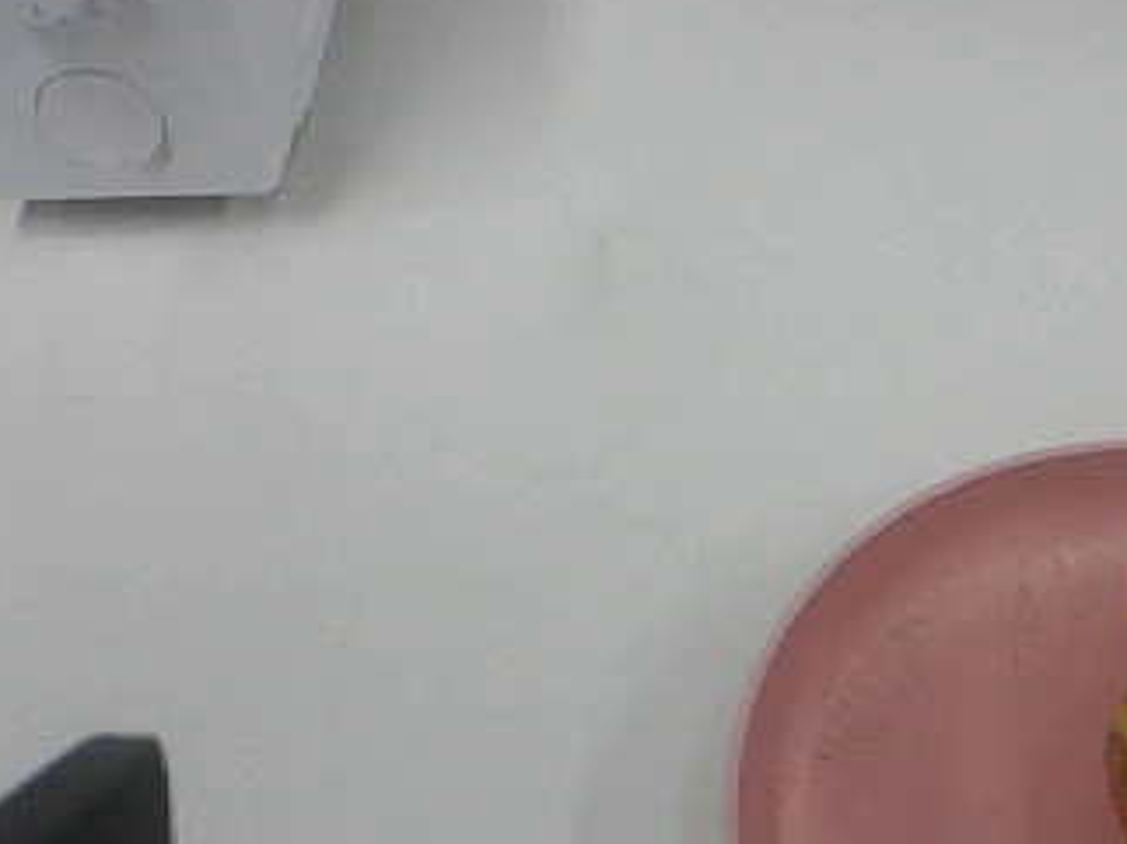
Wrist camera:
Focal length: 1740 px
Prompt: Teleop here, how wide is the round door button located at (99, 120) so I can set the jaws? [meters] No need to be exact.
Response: 0.04 m

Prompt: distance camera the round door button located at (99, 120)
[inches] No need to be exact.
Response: 20 in

